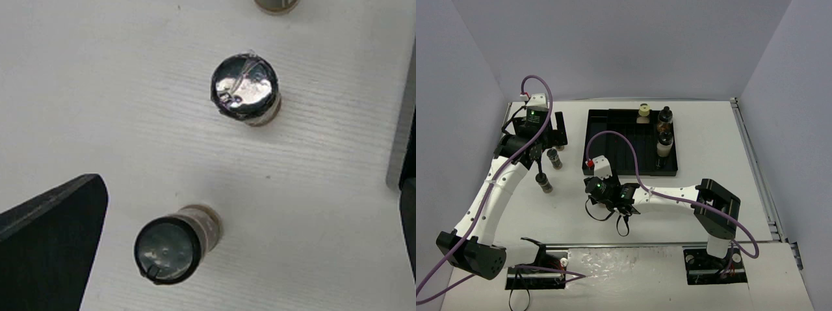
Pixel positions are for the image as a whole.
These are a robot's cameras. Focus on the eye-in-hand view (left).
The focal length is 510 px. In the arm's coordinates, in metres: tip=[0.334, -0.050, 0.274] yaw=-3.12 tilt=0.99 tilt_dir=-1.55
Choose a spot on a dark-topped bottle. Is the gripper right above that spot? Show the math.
Dark-topped bottle: at (173, 248)
Spot straight below the gripper: (266, 184)
Gap right in the image ≈ -0.053 m
Gap up in the image ≈ -0.038 m
Image right, in the arm's axes = (cos(yaw), sin(yaw)) = (cos(-3.12), sin(-3.12)) = (-1.000, -0.022)
Image up, in the arm's axes = (-sin(yaw), cos(yaw)) = (0.022, -1.000)
Move = gap right · image right + gap up · image up = -0.053 · (-1.000, -0.022) + (-0.038) · (0.022, -1.000) = (0.052, 0.039) m
Goal = tip + move = (0.334, -0.050) + (0.052, 0.039) = (0.386, -0.011) m
Length of the move = √(0.052² + 0.039²) = 0.065 m
Lined up (within 0.02 m)? 0.065 ≥ 0.02, so no
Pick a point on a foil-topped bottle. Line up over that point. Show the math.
Foil-topped bottle: at (247, 90)
Spot straight below the gripper: (266, 184)
Gap right in the image ≈ -0.010 m
Gap up in the image ≈ 0.056 m
Image right, in the arm's axes = (cos(yaw), sin(yaw)) = (cos(-3.12), sin(-3.12)) = (-1.000, -0.022)
Image up, in the arm's axes = (-sin(yaw), cos(yaw)) = (0.022, -1.000)
Move = gap right · image right + gap up · image up = -0.010 · (-1.000, -0.022) + 0.056 · (0.022, -1.000) = (0.011, -0.056) m
Goal = tip + move = (0.334, -0.050) + (0.011, -0.056) = (0.345, -0.106) m
Length of the move = √(0.011² + (-0.056)²) = 0.057 m
Already lined up (within 0.02 m)? 0.057 ≥ 0.02, so no
